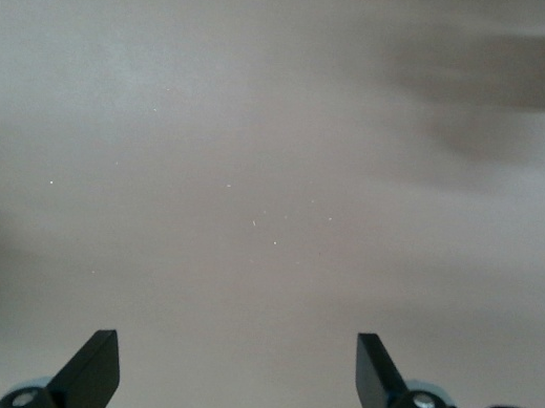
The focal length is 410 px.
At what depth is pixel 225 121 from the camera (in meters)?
0.57

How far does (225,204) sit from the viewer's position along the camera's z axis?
1.921ft

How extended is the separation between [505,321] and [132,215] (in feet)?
1.84

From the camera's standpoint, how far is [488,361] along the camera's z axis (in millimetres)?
592

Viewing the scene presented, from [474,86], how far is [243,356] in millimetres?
505

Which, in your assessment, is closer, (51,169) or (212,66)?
(212,66)

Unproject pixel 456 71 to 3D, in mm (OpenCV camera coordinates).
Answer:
(246, -177, 540)

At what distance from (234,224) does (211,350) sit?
0.20 m

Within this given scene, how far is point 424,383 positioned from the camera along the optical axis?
1.977 feet

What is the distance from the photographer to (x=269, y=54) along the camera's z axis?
55.3cm

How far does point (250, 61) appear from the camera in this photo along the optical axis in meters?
0.56

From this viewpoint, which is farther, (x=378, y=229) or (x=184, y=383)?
(x=184, y=383)

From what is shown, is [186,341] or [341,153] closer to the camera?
[341,153]

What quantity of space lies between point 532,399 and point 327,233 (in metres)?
0.39

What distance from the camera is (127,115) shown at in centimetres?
57.7

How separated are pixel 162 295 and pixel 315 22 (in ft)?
1.47

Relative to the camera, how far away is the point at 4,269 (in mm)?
622

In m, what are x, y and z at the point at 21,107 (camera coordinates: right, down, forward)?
(-0.369, -0.142, 0.586)

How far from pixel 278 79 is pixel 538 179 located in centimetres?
38.0

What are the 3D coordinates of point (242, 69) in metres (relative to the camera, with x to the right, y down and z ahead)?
(-0.042, -0.186, 0.558)

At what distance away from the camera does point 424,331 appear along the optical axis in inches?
23.31
